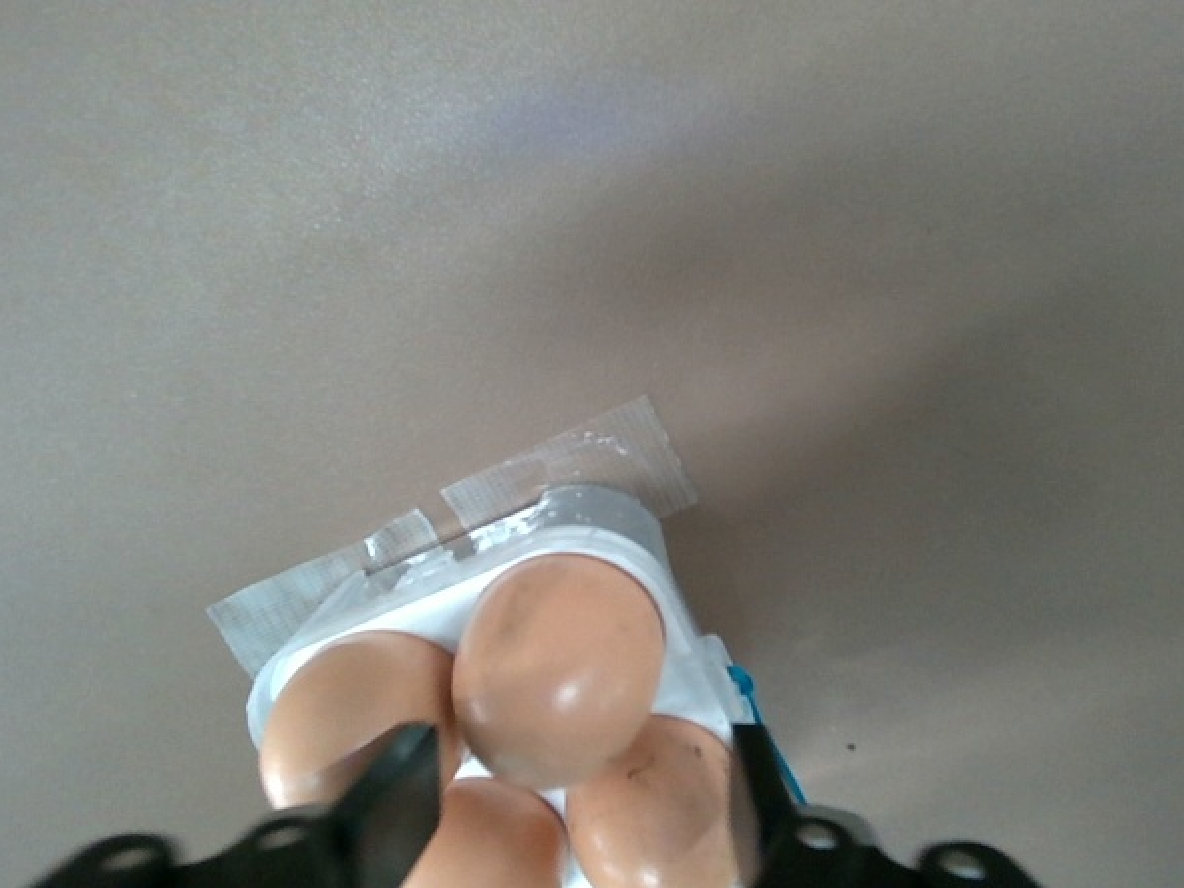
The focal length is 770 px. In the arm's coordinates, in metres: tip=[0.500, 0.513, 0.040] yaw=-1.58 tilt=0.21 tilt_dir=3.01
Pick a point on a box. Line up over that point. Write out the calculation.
Box: pixel (650, 559)
Where the gripper would land: (583, 759)
Error right in the image ≈ 0.015 m
Error up in the image ≈ 0.039 m
Image right, in the arm's axes = (cos(yaw), sin(yaw)) = (cos(-1.58), sin(-1.58)) = (-0.009, -1.000)
Image up, in the arm's axes = (-sin(yaw), cos(yaw)) = (1.000, -0.009)
Move = error right * image right + error up * image up = 0.015 * (-0.009, -1.000) + 0.039 * (1.000, -0.009) = (0.039, -0.015) m
Goal = tip + move = (0.500, 0.513) + (0.039, -0.015) = (0.539, 0.498) m
Distance to move = sqrt(0.039^2 + (-0.015)^2) = 0.042 m
Already lined up (within 0.02 m)? 0.042 >= 0.02, so no
